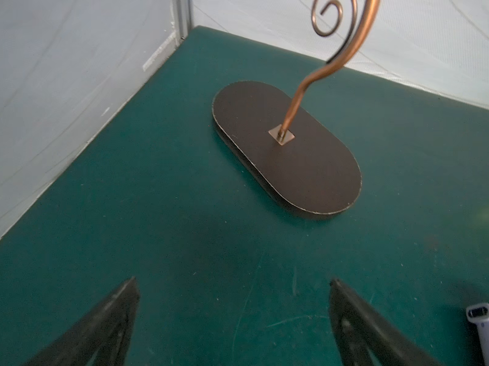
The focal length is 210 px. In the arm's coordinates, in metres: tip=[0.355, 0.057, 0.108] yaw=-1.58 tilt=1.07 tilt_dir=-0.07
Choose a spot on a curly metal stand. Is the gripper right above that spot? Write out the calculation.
Curly metal stand: pixel (288, 148)
Where the gripper would land: (224, 307)
Gap right in the picture ≈ 0.073 m
Gap up in the picture ≈ 0.153 m
Picture right, in the arm's axes = (cos(yaw), sin(yaw)) = (cos(-1.58), sin(-1.58)) = (-0.009, -1.000)
Picture up, in the arm's axes = (-sin(yaw), cos(yaw)) = (1.000, -0.009)
Move = gap right · picture right + gap up · picture up = 0.073 · (-0.009, -1.000) + 0.153 · (1.000, -0.009) = (0.152, -0.074) m
Target = tip + move = (0.355, 0.057) + (0.152, -0.074) = (0.507, -0.017) m
Length of the move = √(0.152² + (-0.074)²) = 0.169 m
Lined up (within 0.02 m)? 0.169 ≥ 0.02, so no
